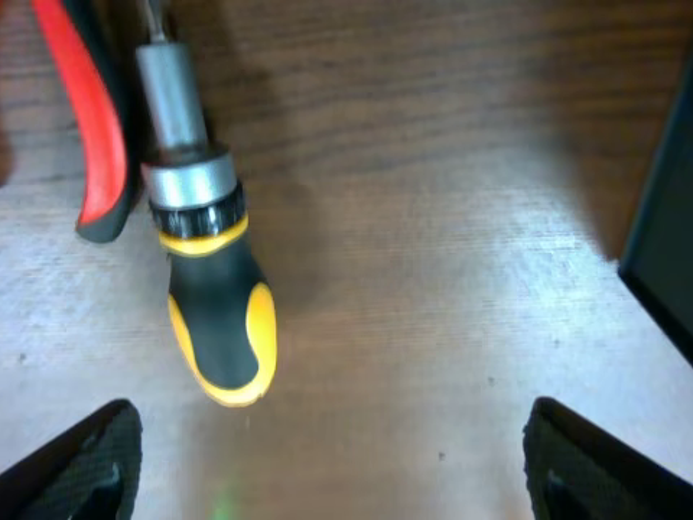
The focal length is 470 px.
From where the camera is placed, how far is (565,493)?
80mm

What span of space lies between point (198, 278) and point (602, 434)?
0.304 feet

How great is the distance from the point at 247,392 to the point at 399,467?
13.8cm

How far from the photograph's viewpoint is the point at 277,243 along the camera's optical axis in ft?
0.49

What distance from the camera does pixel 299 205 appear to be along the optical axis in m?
0.14

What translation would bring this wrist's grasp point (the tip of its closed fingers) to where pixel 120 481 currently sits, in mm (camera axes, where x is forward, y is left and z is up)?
(-11, 40, -6)

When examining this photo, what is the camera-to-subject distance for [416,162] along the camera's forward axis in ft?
0.45

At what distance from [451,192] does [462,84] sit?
33 millimetres

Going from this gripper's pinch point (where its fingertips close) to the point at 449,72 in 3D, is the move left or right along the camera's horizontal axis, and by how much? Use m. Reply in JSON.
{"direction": "right", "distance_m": 0.028}

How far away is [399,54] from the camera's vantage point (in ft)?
0.39

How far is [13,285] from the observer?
0.503 ft

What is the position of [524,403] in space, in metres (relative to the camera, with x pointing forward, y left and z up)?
(0.214, -0.082, -0.066)

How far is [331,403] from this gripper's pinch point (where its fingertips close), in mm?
113

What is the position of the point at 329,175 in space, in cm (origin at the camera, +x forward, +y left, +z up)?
(13.7, 0.5, 2.5)

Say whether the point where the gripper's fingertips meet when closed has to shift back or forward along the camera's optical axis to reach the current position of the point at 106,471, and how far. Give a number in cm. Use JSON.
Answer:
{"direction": "back", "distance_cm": 1.7}

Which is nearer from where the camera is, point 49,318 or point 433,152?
point 433,152

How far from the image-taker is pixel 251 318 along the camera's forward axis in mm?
127

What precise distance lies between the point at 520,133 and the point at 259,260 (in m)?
0.09

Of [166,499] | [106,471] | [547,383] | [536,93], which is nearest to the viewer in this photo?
[106,471]

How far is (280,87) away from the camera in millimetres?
121

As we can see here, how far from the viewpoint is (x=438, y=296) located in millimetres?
170

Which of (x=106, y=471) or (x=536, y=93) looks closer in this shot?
(x=106, y=471)

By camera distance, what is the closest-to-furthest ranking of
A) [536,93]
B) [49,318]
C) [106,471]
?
[106,471], [536,93], [49,318]

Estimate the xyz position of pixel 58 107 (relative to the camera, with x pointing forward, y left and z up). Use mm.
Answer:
(120, 75, 39)

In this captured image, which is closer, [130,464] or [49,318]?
[130,464]

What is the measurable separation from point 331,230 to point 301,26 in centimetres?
6.0
